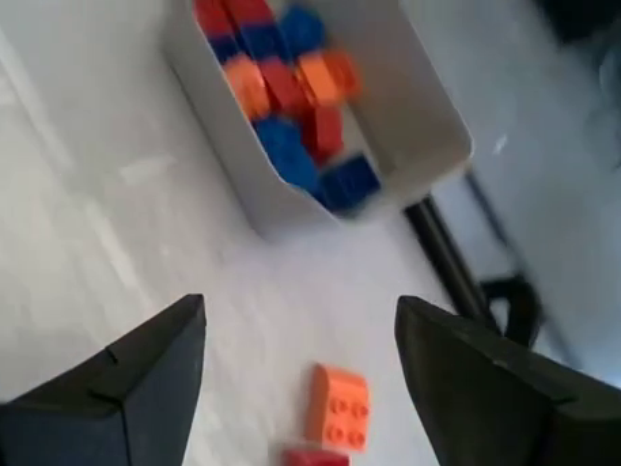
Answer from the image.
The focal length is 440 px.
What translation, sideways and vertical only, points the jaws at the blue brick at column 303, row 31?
Right 0.9 inches / up 3.5 inches.

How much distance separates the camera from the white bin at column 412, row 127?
About 12.4 inches.

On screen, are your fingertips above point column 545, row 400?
Yes.

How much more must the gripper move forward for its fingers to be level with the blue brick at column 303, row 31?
About 10.3 inches.

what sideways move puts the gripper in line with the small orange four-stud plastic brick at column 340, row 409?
Right 1.6 inches.

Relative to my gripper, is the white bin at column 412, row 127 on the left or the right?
Right.

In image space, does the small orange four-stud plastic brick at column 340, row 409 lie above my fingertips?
No.

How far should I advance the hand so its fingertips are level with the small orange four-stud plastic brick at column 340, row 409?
About 4.8 inches.

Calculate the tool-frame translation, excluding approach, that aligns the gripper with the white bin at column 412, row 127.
Right 4.0 inches / up 0.9 inches.

